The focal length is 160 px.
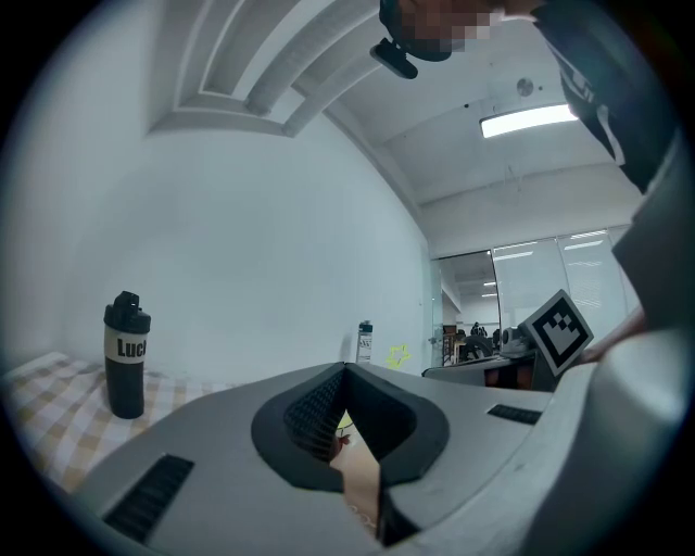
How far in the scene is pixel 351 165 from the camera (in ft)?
3.556

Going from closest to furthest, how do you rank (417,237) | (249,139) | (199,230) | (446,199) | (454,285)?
(199,230), (249,139), (417,237), (446,199), (454,285)

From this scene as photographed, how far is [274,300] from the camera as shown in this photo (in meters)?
0.566

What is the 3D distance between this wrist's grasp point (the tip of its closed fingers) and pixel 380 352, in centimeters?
105.8

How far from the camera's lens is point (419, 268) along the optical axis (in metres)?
1.936

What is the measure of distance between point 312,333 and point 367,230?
2.542ft

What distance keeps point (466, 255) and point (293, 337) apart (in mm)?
3071

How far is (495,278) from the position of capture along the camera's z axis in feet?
6.582

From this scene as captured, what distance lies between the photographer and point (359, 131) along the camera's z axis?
5.107 ft

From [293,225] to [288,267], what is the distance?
190 mm

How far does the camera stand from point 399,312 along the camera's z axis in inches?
52.47

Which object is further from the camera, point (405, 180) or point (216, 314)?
point (405, 180)

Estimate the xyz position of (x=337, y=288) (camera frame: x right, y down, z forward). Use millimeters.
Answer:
(-57, 54, 818)

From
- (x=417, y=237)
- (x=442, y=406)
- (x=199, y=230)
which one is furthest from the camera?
(x=417, y=237)

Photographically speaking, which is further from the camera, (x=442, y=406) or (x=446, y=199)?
(x=446, y=199)

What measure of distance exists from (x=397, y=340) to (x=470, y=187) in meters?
2.940

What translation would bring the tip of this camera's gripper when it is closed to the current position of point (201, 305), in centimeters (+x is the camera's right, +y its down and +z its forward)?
(-44.0, 2.9, 27.3)

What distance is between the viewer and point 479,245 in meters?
2.244

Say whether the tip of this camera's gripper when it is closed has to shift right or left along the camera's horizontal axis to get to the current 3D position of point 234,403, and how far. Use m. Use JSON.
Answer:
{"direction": "left", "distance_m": 0.055}

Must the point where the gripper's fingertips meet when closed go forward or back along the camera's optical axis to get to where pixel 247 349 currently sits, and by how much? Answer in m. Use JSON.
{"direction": "forward", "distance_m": 0.353}

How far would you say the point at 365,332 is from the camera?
30.90 inches

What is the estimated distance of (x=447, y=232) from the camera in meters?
2.616

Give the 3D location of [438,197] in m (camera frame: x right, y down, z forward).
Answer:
(1.653, -1.492, 2.629)

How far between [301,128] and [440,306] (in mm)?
2657

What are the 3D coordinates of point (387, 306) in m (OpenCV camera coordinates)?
(0.284, 0.215, 1.180)

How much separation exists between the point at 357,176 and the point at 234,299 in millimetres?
1157

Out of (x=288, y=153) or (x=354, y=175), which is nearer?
(x=288, y=153)
